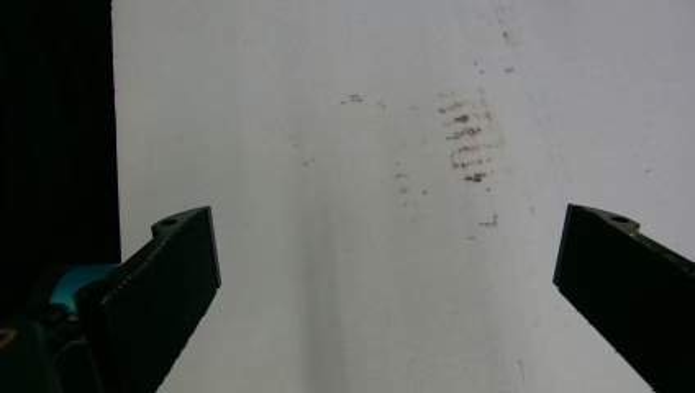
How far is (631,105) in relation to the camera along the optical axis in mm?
282

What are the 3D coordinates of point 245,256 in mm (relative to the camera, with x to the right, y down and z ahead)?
(-64, 38, 225)

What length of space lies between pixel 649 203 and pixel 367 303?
0.738 feet

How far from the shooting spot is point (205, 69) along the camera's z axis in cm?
25.1

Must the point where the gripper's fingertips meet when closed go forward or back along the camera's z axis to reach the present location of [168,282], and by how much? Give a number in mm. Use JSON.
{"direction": "back", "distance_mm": 37}

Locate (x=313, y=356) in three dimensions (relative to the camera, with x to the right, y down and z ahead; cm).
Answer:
(-2.0, 9.8, 21.6)

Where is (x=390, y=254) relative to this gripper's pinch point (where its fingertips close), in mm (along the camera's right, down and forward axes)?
(20, 32, 123)

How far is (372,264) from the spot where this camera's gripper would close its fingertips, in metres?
0.126

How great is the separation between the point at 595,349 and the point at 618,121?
0.172 m

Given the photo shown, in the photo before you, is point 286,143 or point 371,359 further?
point 286,143

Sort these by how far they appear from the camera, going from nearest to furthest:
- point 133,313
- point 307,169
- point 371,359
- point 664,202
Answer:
point 133,313, point 371,359, point 307,169, point 664,202

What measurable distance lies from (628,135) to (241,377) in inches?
12.92

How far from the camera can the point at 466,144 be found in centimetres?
25.9

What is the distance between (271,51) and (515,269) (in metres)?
0.231

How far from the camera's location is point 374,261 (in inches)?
9.17

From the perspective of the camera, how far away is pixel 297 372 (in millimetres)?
213

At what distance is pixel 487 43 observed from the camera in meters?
0.280

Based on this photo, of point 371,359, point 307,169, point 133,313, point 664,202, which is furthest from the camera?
point 664,202

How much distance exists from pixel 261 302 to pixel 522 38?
0.921 ft

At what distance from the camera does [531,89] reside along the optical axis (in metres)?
0.275

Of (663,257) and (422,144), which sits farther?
(422,144)

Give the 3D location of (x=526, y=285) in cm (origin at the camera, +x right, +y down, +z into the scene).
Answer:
(12.2, 6.1, 24.0)

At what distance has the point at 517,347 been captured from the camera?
230 mm

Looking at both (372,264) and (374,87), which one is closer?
(372,264)

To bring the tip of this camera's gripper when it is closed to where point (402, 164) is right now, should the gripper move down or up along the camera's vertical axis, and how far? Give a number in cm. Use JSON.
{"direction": "up", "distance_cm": 2.9}

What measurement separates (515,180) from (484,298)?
0.287 feet

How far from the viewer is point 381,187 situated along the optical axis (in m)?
0.245
